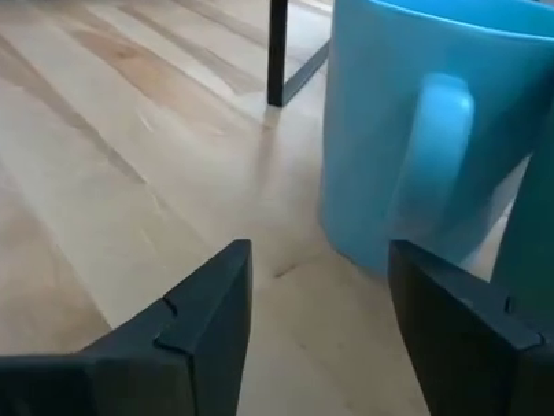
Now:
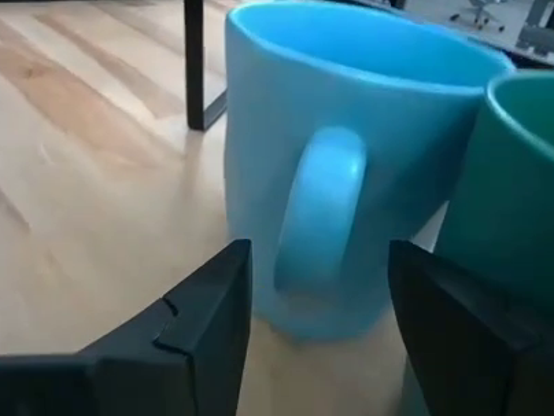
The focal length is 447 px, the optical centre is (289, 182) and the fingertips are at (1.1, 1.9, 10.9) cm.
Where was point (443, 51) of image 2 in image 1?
[530, 13]
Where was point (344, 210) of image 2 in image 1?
[459, 143]
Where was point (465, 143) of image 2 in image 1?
[553, 92]
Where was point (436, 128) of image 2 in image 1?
[530, 75]
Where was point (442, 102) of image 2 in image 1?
[537, 49]
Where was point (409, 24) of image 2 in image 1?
out of view
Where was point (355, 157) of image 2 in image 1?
[466, 96]
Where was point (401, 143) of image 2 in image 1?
[500, 87]
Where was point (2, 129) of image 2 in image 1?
[106, 101]
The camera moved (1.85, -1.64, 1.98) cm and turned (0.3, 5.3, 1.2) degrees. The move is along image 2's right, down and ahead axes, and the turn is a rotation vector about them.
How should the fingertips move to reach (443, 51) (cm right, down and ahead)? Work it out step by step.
Match in image 1: (530, 13)
Lens distortion: small
Corrected for the turn = (530, 13) rotated by (-0.3, -5.3, -1.2) degrees = (475, 19)
Parallax in x = 475 − 443 = 32 px
Pixels from centre = 475 − 289 = 186 px
Depth = (focal length × move right − pixels from centre × move ahead) ÷ parallax = (447 × 1.85 − 186 × 1.98) ÷ 32 = (826.95 − 368.28) ÷ 32 = 458.67 ÷ 32 = 14.3 cm
Right of the camera = (x − centre x) × depth ÷ focal length = (443 − 289) × 14.3 ÷ 447 = 4.9 cm
Down from the camera = (y − centre y) × depth ÷ focal length = (51 − 182) × 14.3 ÷ 447 = -4.2 cm
From the fingertips = (right, down, depth) − fingertips = (4.9, -4.2, 14.3) − (1.1, 1.9, 10.9) = (3.8, -6.1, 3.4) cm
Between the fingers? no
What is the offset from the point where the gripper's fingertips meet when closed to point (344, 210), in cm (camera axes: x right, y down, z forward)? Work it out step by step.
Match in image 1: (459, 143)
Lens distortion: small
Corrected for the turn = (459, 143) rotated by (-0.3, -5.3, -1.2) degrees = (412, 143)
Parallax in x = 412 − 344 = 68 px
Pixels from centre = 412 − 289 = 123 px
Depth = (focal length × move right − pixels from centre × move ahead) ÷ parallax = (447 × 1.85 − 123 × 1.98) ÷ 68 = (826.95 − 243.54) ÷ 68 = 583.41 ÷ 68 = 8.6 cm
Right of the camera = (x − centre x) × depth ÷ focal length = (344 − 289) × 8.6 ÷ 447 = 1.1 cm
Down from the camera = (y − centre y) × depth ÷ focal length = (210 − 182) × 8.6 ÷ 447 = 0.5 cm
From the fingertips = (right, down, depth) − fingertips = (1.1, 0.5, 8.6) − (1.1, 1.9, 10.9) = (0.0, -1.4, -2.3) cm
Between the fingers? no
